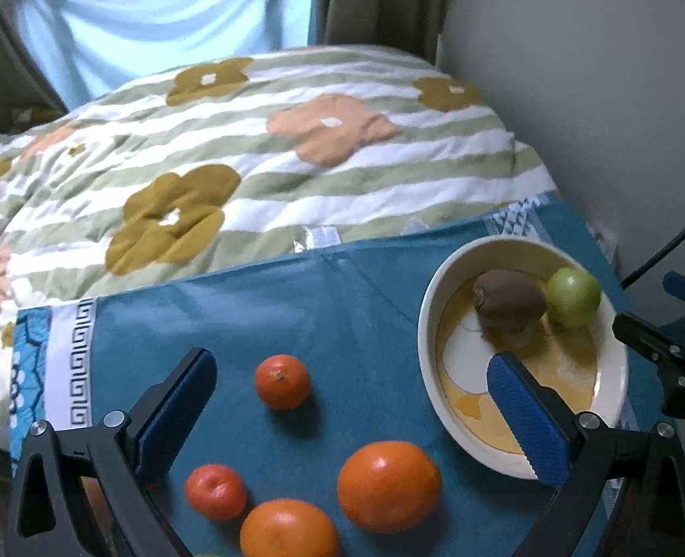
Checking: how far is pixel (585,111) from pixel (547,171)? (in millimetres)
274
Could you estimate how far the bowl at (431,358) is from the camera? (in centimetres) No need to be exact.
21
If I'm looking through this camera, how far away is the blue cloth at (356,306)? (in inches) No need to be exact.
10
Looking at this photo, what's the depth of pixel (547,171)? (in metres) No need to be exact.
0.58
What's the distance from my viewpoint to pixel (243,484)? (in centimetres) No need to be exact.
17
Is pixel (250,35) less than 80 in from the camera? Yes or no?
Yes
